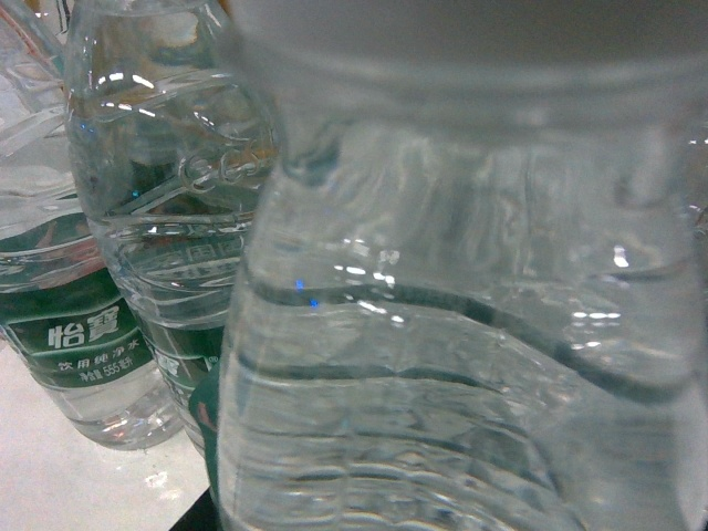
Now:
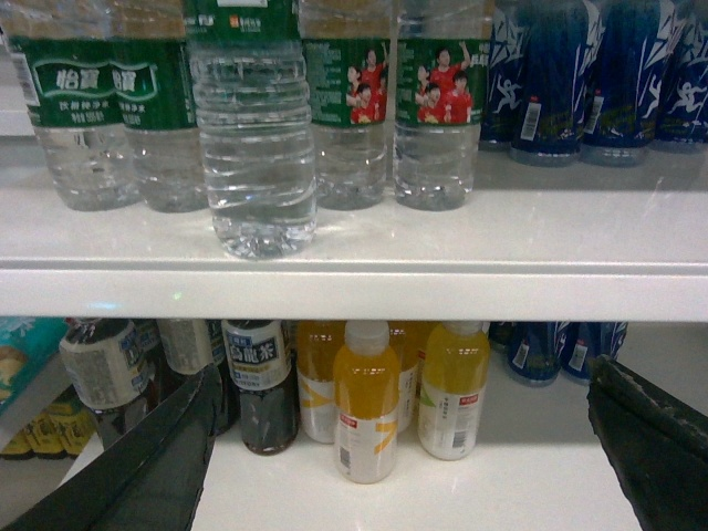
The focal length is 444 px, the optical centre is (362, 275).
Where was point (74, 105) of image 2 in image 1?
[82, 363]
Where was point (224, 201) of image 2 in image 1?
out of view
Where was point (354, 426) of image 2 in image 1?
out of view
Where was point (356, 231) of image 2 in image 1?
out of view
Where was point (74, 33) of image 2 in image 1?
[69, 271]
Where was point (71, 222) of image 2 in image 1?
[94, 491]
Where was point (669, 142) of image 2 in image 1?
out of view
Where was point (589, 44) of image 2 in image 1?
out of view
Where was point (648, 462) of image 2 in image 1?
on the gripper
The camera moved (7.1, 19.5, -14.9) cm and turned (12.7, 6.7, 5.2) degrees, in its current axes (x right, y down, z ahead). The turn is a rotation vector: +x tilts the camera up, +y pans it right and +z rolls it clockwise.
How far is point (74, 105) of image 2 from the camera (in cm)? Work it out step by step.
Same point in image 1: (82, 363)
Lens distortion: small
With the camera's turn undone = (82, 363) rotated by (-12.7, -6.7, -5.2) degrees = (-10, 519)
Parallax in y = 519 − 105 = 414 px
Pixels from centre = 519 − 275 = 244 px
Depth = (focal length × move down − pixels from centre × move ahead) / parallax = (444 × 19.5 − 244 × (-14.9)) / 414 = (8658 − (-3635.6)) / 414 = 12293.6 / 414 = 29.7 cm
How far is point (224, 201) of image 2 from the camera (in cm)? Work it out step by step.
Same point in image 1: out of view, so can't triangulate
Estimated depth ≈ 25.7 cm
